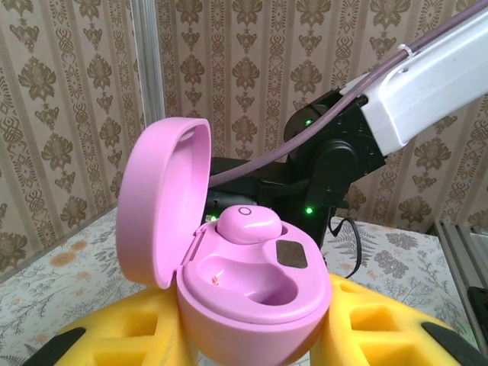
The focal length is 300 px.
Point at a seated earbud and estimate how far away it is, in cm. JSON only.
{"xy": [248, 223], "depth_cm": 9.0}
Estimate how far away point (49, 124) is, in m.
0.554
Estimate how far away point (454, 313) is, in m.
0.447
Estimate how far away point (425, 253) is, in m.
0.571
